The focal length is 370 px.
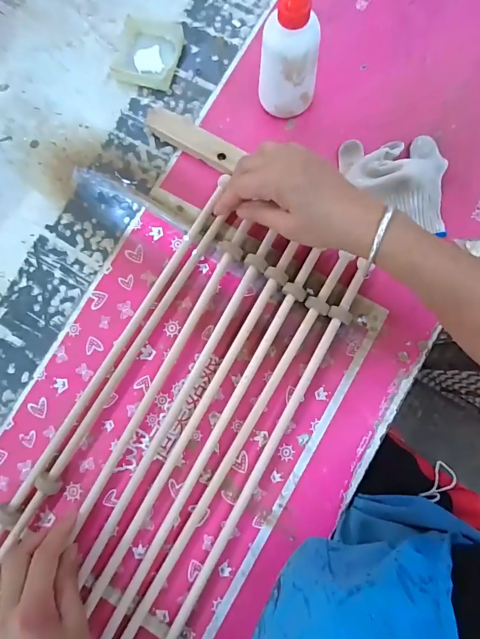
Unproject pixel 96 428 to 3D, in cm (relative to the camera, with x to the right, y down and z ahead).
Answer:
(-15.4, 11.8, 39.3)

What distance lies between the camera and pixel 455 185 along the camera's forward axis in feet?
1.329

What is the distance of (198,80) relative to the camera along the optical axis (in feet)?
1.459

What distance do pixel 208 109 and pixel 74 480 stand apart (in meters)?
0.448

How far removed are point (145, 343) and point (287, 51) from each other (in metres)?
0.324

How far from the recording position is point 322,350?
0.382 meters

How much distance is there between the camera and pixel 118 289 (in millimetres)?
414

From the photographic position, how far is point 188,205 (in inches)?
16.71

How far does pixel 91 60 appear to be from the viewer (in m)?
0.451

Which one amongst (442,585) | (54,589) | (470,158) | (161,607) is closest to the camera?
(442,585)

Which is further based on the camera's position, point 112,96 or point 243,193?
point 112,96

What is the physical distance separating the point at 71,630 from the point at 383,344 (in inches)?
15.53

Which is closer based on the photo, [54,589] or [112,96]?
[54,589]

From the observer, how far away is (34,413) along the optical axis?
0.399 m

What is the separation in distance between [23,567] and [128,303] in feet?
0.860

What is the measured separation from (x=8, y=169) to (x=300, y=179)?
36.2 centimetres

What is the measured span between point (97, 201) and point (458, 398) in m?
1.003

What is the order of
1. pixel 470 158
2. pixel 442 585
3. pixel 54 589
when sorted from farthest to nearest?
1. pixel 470 158
2. pixel 54 589
3. pixel 442 585

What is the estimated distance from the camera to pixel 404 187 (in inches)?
15.03

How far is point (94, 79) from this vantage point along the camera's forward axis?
44.9 cm

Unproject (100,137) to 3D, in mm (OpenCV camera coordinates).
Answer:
(-168, -220, 440)

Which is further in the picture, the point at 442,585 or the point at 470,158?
the point at 470,158

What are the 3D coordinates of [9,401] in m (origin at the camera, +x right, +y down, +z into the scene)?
(-0.254, 0.091, 0.403)
